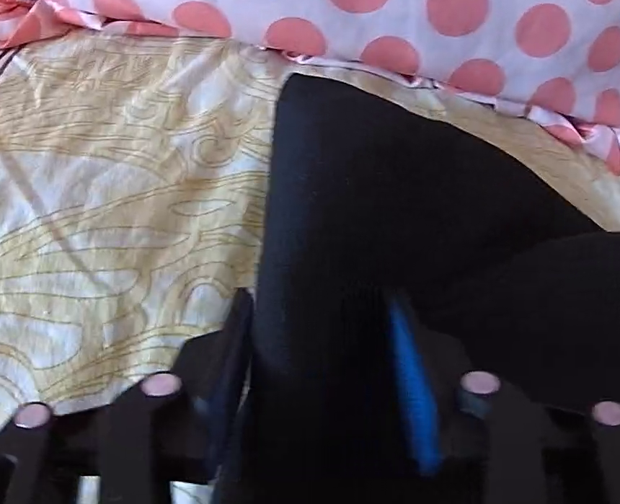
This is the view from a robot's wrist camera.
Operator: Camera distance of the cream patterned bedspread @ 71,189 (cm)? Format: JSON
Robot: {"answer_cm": 13.7}
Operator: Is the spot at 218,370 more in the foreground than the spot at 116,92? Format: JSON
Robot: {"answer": true}
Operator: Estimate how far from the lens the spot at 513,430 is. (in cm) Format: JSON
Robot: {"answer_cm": 6.2}
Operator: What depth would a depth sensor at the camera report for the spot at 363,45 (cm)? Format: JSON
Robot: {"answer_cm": 17.6}
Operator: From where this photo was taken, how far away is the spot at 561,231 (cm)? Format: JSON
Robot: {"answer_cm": 13.6}
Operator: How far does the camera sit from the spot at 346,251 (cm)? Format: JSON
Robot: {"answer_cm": 10.7}
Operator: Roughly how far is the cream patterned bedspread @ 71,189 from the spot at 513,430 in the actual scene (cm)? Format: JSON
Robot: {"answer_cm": 14.5}
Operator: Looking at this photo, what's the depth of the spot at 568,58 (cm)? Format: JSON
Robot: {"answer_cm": 17.2}
